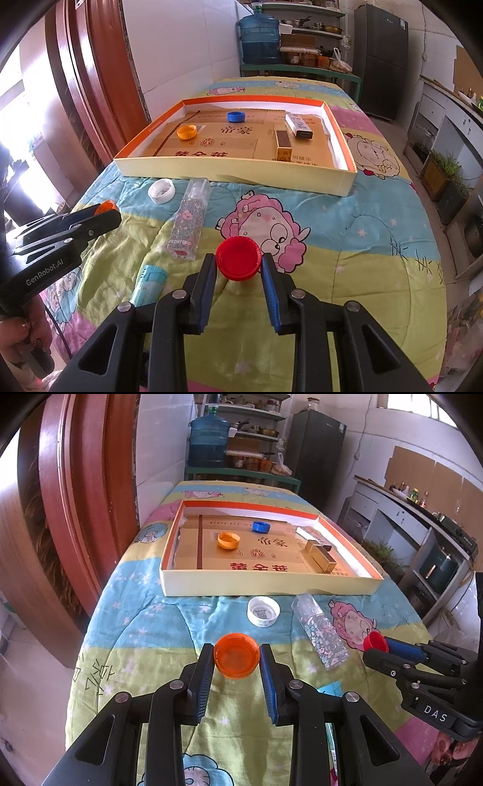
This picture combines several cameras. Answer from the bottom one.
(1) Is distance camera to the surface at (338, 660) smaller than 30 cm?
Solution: Yep.
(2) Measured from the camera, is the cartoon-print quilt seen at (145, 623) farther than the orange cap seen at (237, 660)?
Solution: Yep.
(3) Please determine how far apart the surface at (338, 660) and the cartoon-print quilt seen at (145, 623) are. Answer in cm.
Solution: 17.4
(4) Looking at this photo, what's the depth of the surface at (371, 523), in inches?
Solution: 44.5
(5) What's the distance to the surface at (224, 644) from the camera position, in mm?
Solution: 120
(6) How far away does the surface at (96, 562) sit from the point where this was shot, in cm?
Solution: 23.2
